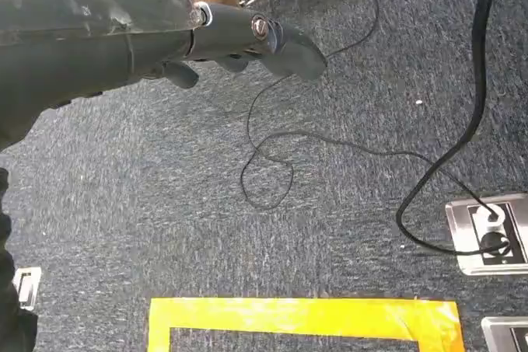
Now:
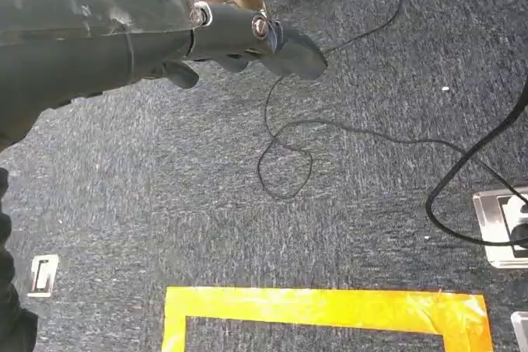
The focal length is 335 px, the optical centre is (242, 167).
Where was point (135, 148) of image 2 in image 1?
[120, 158]
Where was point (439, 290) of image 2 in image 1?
[415, 297]
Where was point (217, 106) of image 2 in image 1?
[201, 117]
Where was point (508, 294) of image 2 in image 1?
[478, 301]
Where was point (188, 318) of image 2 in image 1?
[172, 329]
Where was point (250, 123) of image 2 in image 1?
[234, 135]
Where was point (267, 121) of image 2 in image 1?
[249, 133]
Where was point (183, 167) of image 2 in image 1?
[168, 178]
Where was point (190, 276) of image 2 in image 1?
[175, 287]
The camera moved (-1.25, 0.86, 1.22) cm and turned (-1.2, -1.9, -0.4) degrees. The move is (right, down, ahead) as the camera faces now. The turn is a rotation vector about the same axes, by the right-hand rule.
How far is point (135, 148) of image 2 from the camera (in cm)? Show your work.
In image 1: (120, 158)
Lens distortion: small
Corrected for the turn = (120, 158) rotated by (1.2, 1.9, 0.4) degrees = (132, 150)
Shift in x = 132 − 135 = -3 px, too small to triangulate
Depth ≈ 95.1 cm
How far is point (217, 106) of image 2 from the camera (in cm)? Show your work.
In image 1: (201, 117)
Lens distortion: small
Corrected for the turn = (201, 117) rotated by (1.2, 1.9, 0.4) degrees = (212, 110)
Shift in x = 212 − 217 = -5 px, too small to triangulate
Depth ≈ 84.2 cm
